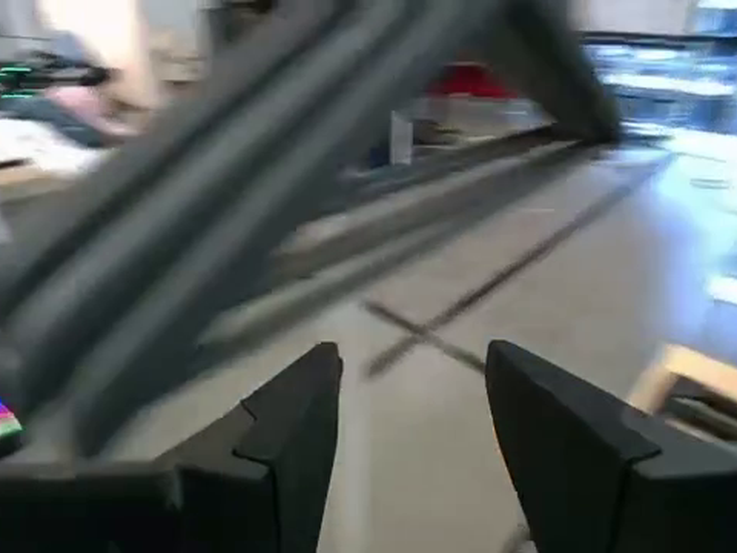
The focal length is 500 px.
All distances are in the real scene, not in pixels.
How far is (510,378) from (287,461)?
1.84 inches

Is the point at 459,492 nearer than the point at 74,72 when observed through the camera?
Yes

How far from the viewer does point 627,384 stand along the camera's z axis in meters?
1.883

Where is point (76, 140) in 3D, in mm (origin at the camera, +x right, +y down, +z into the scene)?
(-1058, -491, 1800)

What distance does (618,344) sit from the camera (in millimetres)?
2095

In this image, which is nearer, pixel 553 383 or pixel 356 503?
pixel 553 383

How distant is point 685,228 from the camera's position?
3028 mm

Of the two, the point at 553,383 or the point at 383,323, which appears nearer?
the point at 553,383

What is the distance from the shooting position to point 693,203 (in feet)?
11.020

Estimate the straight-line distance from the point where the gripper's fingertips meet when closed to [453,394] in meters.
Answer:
1.817

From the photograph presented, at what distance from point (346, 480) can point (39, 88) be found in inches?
72.99

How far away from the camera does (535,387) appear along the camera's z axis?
8.1cm

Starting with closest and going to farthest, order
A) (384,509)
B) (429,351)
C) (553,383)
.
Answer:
(553,383)
(384,509)
(429,351)

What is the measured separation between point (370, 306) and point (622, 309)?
3.878 ft

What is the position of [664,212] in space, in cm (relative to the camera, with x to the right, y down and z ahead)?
(194.8, -41.9, 323.8)

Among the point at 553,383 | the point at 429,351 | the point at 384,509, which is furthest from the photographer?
the point at 429,351

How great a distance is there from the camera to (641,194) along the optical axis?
11.520 ft

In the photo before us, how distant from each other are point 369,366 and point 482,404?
0.469 m

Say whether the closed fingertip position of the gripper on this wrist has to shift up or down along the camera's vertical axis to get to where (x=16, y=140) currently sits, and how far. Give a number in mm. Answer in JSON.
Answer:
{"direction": "up", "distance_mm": 497}

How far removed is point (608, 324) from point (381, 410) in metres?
1.150

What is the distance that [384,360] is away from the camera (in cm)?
202.4

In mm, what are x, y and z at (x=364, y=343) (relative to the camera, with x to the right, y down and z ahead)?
(-16, 286, 2127)

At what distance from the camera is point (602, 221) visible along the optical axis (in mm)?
3142

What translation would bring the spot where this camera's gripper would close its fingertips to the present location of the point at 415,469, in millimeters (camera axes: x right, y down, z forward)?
(137, 591, 1456)

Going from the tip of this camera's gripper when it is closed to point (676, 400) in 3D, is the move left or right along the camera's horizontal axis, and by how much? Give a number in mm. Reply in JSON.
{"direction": "right", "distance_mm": 445}

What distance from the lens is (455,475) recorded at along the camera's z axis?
154.0cm
